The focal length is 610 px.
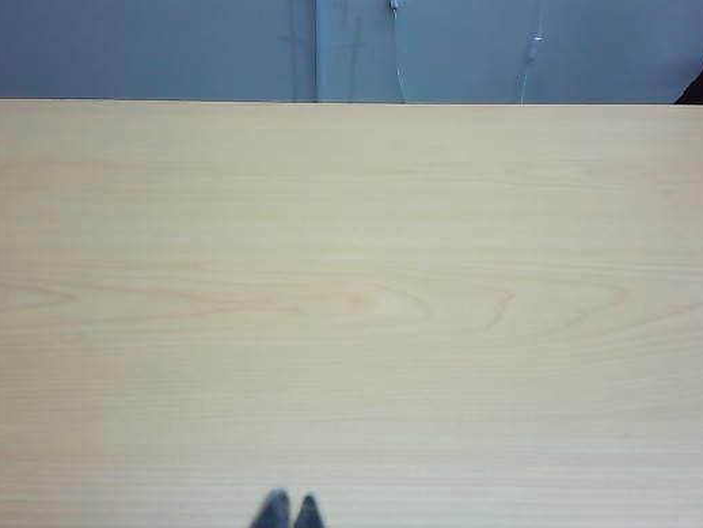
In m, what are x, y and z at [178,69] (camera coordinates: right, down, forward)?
(-0.400, -0.449, 1.437)

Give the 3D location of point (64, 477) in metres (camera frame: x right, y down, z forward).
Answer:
(-0.127, 0.094, 0.273)

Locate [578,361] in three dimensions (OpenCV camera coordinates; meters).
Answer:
(0.126, 0.054, 0.342)

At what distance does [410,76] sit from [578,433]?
1.34m

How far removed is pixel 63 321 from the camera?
0.37 meters

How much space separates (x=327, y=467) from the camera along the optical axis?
0.28 meters

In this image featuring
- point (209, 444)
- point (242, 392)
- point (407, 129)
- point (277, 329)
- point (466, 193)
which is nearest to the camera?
point (209, 444)

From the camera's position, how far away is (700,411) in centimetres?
31.0

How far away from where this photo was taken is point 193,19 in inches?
54.56

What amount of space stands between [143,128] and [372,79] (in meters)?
0.95

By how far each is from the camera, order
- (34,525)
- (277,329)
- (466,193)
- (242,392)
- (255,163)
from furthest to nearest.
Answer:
1. (255,163)
2. (466,193)
3. (277,329)
4. (242,392)
5. (34,525)

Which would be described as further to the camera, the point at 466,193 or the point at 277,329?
the point at 466,193

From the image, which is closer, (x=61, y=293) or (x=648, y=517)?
(x=648, y=517)

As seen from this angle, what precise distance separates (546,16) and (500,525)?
55.26 inches

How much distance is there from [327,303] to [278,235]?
0.313 feet

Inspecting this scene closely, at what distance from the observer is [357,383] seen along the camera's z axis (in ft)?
1.07

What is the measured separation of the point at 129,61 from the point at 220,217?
1.09 meters

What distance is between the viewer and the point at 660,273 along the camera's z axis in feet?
1.38

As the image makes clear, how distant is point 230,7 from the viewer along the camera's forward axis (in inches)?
54.67

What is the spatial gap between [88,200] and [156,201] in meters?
0.06

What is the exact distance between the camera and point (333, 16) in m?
1.43

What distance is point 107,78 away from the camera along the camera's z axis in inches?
55.66

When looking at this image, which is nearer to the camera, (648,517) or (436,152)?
(648,517)
